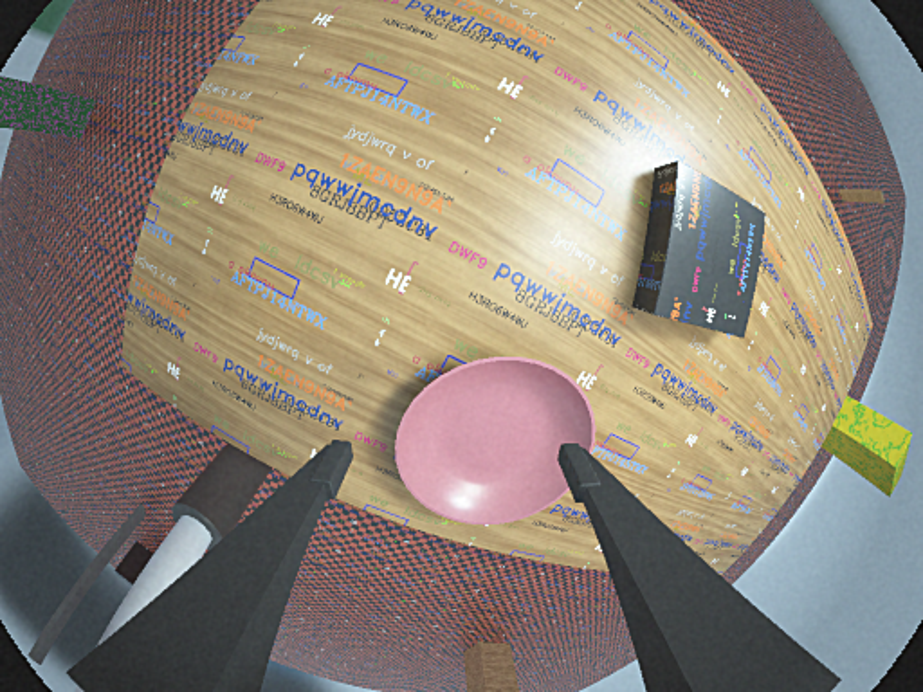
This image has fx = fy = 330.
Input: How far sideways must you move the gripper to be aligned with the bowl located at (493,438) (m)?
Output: 0.032 meters right, approximately.
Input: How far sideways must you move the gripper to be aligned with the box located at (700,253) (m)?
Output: 0.207 meters right, approximately.
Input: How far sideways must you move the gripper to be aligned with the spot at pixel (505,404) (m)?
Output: 0.042 meters right, approximately.
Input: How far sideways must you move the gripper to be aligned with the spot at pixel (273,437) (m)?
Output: 0.183 meters left, approximately.
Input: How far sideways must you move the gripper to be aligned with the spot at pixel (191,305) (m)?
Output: 0.253 meters left, approximately.
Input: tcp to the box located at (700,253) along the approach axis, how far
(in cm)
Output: About 14.1 centimeters.
